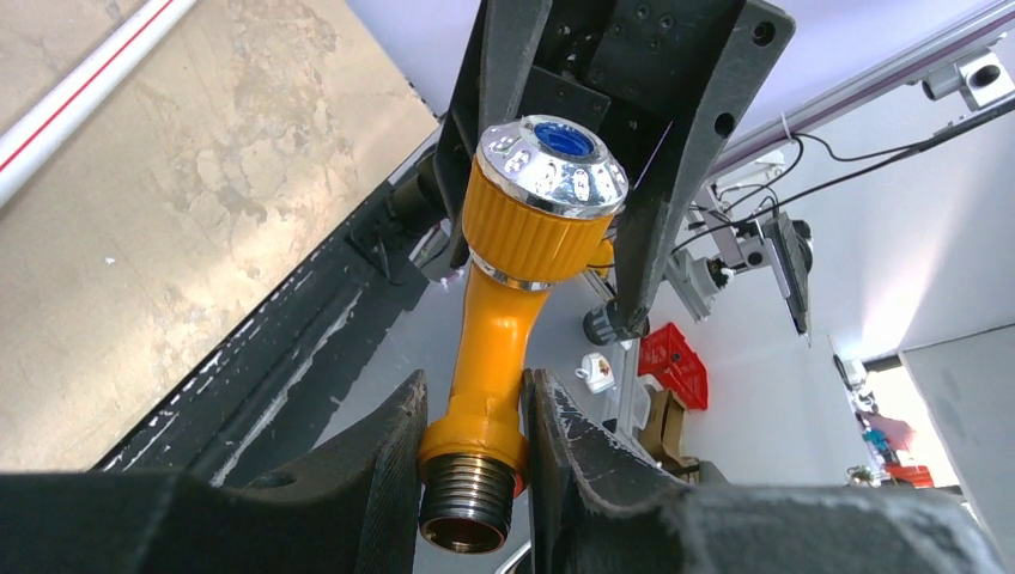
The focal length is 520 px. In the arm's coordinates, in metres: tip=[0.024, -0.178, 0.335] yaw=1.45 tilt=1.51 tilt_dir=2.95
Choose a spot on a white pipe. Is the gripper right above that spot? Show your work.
White pipe: at (30, 142)
Going straight down, the gripper lands at: (488, 378)
Offset right in the image ≈ -0.147 m
Offset up in the image ≈ 0.222 m
Image right, in the arm's axes = (cos(yaw), sin(yaw)) = (cos(1.45), sin(1.45)) = (0.121, 0.993)
Image up, in the arm's axes = (-sin(yaw), cos(yaw)) = (-0.993, 0.121)
Move = offset right × image right + offset up × image up = -0.147 × (0.121, 0.993) + 0.222 × (-0.993, 0.121) = (-0.238, -0.119) m
New position = tip + move = (0.024, -0.178) + (-0.238, -0.119) = (-0.214, -0.297) m
Length of the move = √((-0.238)² + (-0.119)²) = 0.266 m
Lined up (within 0.02 m)? 0.266 ≥ 0.02, so no
